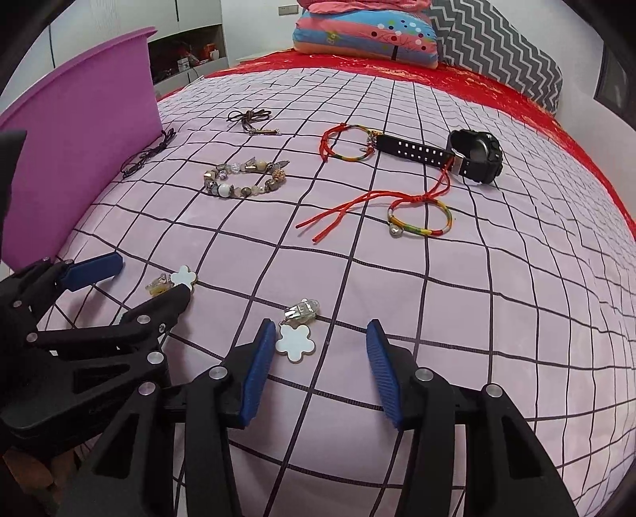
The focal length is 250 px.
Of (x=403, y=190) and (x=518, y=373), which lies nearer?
(x=518, y=373)

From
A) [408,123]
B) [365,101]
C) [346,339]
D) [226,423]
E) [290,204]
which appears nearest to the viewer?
[226,423]

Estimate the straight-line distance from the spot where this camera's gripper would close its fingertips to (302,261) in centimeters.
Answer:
4.7

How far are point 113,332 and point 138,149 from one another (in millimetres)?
307

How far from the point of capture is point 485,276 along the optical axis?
136 mm

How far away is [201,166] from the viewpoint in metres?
0.210

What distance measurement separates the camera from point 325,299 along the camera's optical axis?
0.430 feet

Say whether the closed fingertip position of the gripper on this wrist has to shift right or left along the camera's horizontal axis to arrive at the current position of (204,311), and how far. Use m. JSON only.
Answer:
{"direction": "left", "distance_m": 0.067}

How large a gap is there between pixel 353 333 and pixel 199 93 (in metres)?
0.612

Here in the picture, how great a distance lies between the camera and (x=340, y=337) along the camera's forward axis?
11.9 centimetres

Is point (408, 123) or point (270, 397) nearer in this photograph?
point (270, 397)

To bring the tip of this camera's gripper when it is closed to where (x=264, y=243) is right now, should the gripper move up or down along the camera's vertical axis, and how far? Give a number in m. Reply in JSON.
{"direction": "up", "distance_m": 0.054}

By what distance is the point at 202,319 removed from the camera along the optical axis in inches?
4.95

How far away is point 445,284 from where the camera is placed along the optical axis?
0.134 metres

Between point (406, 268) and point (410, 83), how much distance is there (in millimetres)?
578

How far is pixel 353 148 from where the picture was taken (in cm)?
22.4

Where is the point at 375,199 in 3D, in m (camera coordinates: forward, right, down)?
(0.177, 0.043, -0.054)

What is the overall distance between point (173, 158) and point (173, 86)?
187.6 centimetres

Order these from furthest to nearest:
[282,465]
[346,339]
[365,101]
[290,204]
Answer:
[365,101] → [290,204] → [346,339] → [282,465]

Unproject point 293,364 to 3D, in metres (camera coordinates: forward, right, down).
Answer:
(0.112, -0.012, 0.045)

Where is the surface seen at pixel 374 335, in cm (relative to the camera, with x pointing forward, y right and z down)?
(10.7, 2.5, 2.9)

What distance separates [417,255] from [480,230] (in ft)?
0.231

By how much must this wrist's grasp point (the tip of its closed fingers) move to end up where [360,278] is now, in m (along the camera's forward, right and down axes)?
(0.009, 0.022, -0.033)

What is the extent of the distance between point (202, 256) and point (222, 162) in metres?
0.118

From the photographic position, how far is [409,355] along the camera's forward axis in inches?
3.50

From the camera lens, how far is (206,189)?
0.190 meters

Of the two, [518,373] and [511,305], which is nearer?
[518,373]
